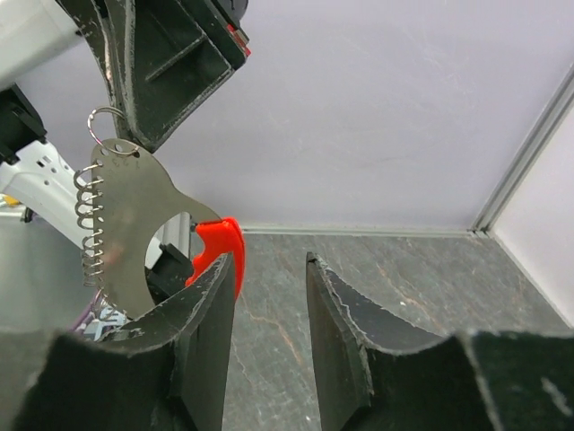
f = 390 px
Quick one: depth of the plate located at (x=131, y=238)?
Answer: 6.8 in.
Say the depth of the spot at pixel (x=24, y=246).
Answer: 25.3 in or so.
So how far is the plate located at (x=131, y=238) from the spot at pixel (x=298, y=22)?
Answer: About 22.1 in, straight-line.
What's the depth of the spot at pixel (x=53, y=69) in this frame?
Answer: 23.5 in, roughly.
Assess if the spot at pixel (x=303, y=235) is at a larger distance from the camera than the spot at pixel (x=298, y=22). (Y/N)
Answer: Y.
